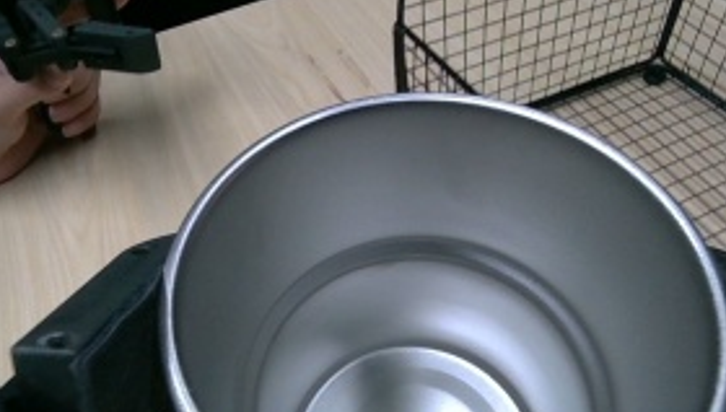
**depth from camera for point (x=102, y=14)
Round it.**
37 cm

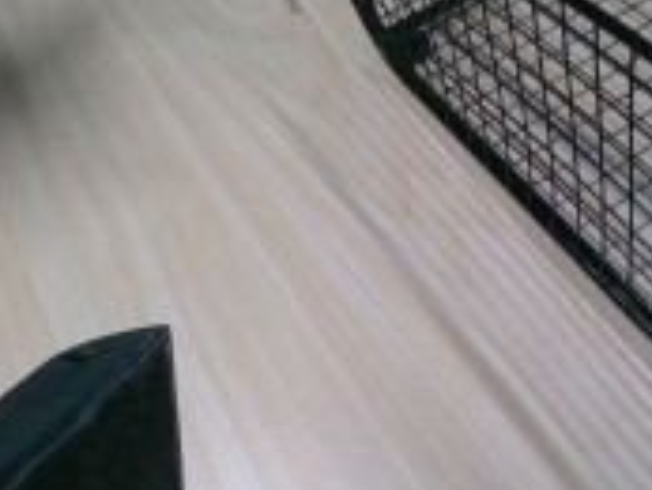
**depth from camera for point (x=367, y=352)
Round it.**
27 cm

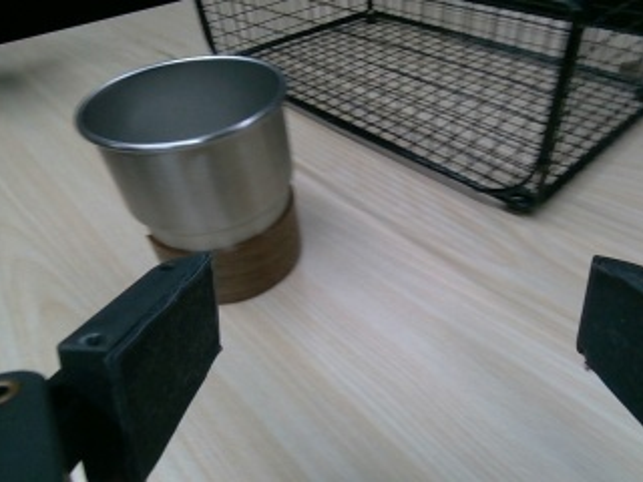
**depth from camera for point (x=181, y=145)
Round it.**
14 cm

